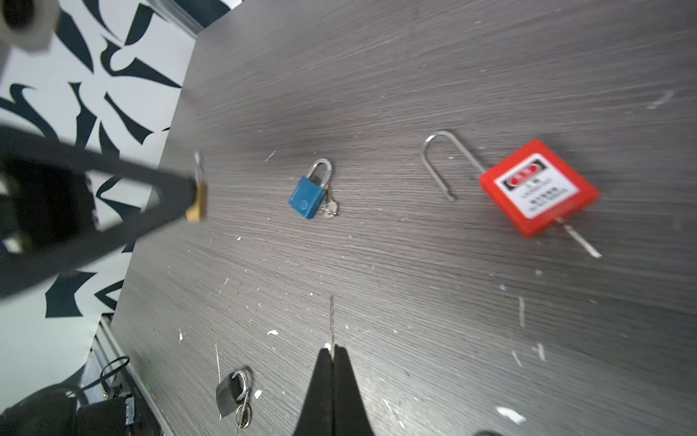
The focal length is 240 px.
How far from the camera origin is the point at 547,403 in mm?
138

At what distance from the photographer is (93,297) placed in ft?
1.929

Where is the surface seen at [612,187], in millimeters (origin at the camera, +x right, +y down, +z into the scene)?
(164, -18, 143)

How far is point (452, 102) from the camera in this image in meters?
0.209

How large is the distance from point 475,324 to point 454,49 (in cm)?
21.7

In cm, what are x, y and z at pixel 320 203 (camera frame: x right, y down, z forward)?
(-1.4, -1.8, 27.0)

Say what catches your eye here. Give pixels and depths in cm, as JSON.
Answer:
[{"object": "held padlock", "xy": [198, 197], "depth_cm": 13.2}, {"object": "thin key", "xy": [331, 320], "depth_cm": 22.4}]

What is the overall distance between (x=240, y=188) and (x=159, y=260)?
0.846 ft

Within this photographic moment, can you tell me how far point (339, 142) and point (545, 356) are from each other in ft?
0.774

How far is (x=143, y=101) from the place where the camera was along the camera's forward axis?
0.622 metres

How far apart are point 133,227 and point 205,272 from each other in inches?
11.36

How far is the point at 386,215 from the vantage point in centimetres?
22.1

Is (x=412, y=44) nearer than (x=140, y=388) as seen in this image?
Yes

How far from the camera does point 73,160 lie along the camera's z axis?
10.3 cm

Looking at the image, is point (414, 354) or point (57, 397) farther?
point (57, 397)

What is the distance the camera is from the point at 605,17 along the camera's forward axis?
0.162 metres

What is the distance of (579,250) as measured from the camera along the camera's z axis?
145 mm
